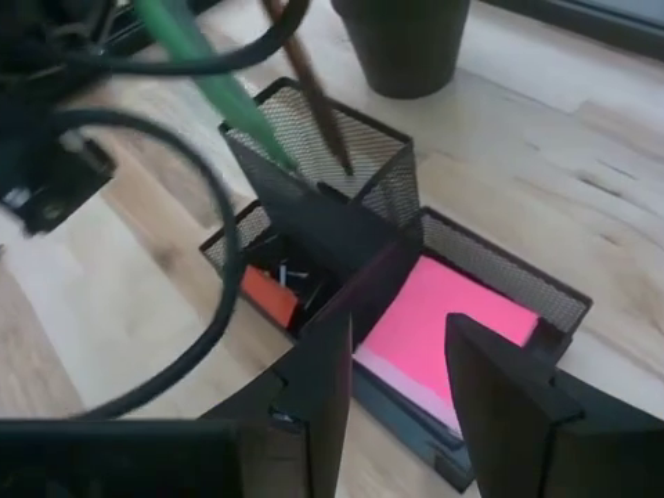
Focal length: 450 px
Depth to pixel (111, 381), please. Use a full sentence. The range from the camera to pixel (111, 381) is 0.298m.
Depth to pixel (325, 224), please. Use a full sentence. The range from the camera to pixel (325, 224) is 0.250m.
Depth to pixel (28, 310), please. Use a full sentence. The range from the camera to pixel (28, 310) is 0.345m.
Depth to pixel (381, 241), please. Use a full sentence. The range from the camera to pixel (381, 241) is 0.251m.
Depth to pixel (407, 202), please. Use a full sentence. The range from the camera to pixel (407, 202) is 0.247m.
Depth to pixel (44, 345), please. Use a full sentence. The range from the camera to pixel (44, 345) is 0.324m.
